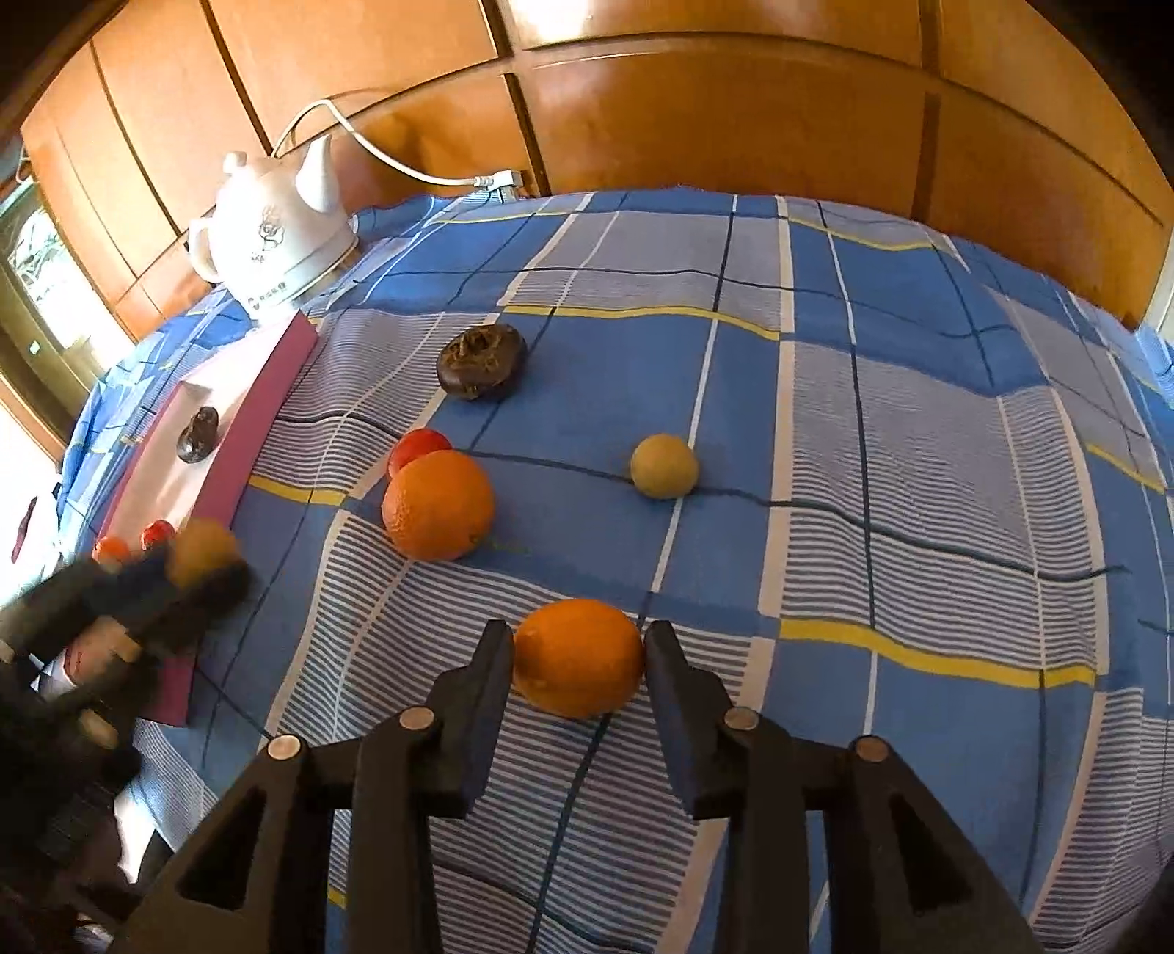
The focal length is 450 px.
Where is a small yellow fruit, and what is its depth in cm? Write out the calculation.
Pixel: (666, 468)
Edge pixels: (630, 466), (698, 466)
Size in the image = 698 − 630 = 68 px
True size ≈ 2.5 cm
Distance from the camera = focal length × true size / size in the image = 450 × 2.5 / 68 = 16.5 cm
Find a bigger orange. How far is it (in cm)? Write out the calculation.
Pixel: (438, 505)
Edge pixels: (416, 458), (459, 555)
Size in the image = √((459 − 416)² + (555 − 458)²) = 106 px
True size ≈ 3.8 cm
Distance from the camera = focal length × true size / size in the image = 450 × 3.8 / 106 = 16.1 cm
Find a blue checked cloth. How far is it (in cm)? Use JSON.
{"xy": [923, 541], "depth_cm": 13.7}
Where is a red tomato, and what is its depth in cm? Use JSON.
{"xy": [417, 442], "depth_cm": 18.0}
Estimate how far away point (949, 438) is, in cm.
15.7
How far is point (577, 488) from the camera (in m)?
0.179
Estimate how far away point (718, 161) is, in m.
0.315
